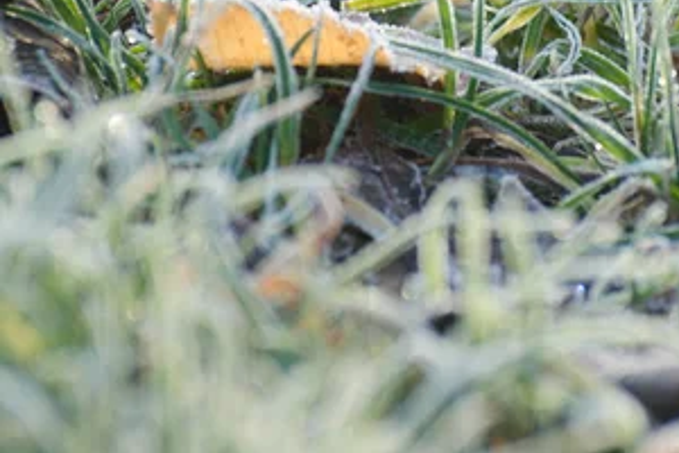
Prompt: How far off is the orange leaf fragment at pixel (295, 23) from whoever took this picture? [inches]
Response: 13.8

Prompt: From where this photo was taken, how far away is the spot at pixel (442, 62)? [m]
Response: 0.353

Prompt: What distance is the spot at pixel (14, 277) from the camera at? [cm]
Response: 29.2

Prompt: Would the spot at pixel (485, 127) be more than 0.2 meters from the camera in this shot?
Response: yes

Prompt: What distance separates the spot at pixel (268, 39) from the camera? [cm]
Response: 34.5

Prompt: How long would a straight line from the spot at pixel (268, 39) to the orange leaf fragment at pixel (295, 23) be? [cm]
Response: 0.7

